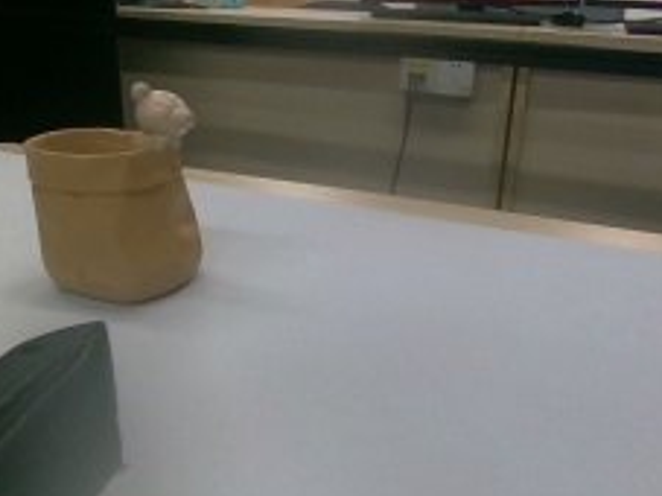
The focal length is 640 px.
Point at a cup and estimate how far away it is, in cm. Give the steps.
Position in the image: (112, 205)
Edge pixels: (39, 226), (192, 200)
Size in the image = sqrt((192 - 39)**2 + (226 - 200)**2) = 155 px
True size ~ 7.7 cm
Depth = focal length * true size / size in the image = 640 * 7.7 / 155 = 31.8 cm
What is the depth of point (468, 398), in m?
0.265
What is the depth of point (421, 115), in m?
1.508
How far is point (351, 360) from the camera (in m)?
0.288
